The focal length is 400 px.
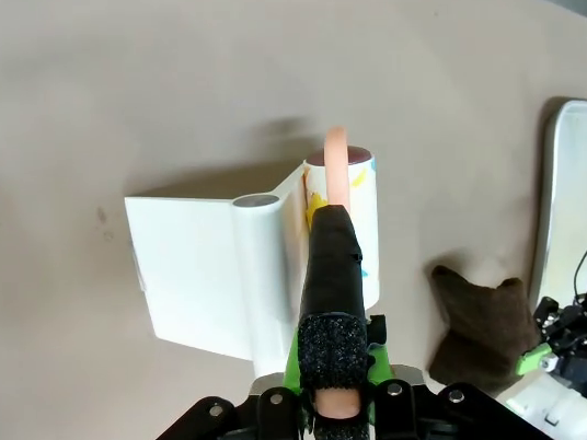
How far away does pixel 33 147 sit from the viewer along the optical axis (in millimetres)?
201

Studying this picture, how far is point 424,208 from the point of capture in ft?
1.116

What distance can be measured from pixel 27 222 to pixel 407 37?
30.6 cm

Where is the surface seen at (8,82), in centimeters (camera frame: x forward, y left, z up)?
(18.3, 17.0, 8.1)

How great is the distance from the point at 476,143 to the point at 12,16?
38.9cm

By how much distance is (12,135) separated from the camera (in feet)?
0.635

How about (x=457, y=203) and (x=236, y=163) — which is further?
(x=457, y=203)

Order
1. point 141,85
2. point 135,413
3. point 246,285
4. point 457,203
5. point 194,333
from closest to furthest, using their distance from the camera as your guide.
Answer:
point 246,285
point 141,85
point 194,333
point 135,413
point 457,203

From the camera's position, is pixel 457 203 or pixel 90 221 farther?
pixel 457 203

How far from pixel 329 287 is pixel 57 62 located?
20.3 cm

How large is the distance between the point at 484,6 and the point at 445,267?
0.850 ft

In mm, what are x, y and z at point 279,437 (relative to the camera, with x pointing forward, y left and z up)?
(82, 3, -50)

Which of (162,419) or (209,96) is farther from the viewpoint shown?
(162,419)

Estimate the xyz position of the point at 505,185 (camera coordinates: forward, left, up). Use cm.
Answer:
(38.3, -22.6, 3.7)

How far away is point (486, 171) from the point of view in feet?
1.198

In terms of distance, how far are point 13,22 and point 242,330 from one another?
233mm

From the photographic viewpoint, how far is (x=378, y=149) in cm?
30.3

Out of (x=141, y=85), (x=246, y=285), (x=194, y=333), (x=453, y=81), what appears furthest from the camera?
(x=453, y=81)

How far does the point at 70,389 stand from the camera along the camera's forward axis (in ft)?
0.811

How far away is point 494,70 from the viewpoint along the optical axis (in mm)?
337

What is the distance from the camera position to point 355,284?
0.396 feet

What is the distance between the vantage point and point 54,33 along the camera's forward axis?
188 millimetres

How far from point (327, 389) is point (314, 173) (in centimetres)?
13.0
